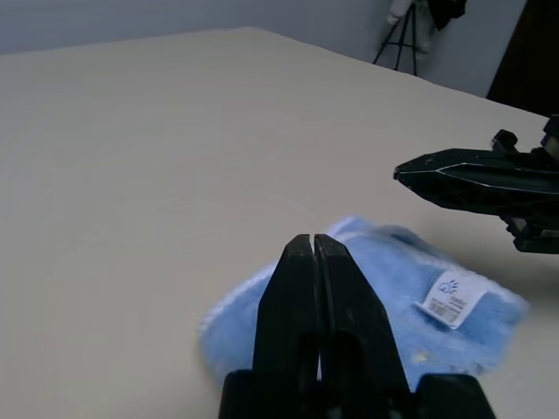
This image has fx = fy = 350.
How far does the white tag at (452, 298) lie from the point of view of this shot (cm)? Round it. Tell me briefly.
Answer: The depth of the white tag at (452, 298) is 21 centimeters.
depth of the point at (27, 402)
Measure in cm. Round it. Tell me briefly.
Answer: The range from the camera to the point at (27, 402) is 19 centimeters.
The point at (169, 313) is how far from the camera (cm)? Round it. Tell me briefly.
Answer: The point at (169, 313) sits 24 centimeters from the camera.
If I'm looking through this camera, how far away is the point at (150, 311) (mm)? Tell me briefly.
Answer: The camera sees the point at (150, 311) at a depth of 243 millimeters.
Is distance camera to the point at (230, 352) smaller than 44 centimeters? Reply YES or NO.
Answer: YES.
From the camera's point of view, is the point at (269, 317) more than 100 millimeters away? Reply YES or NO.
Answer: NO.
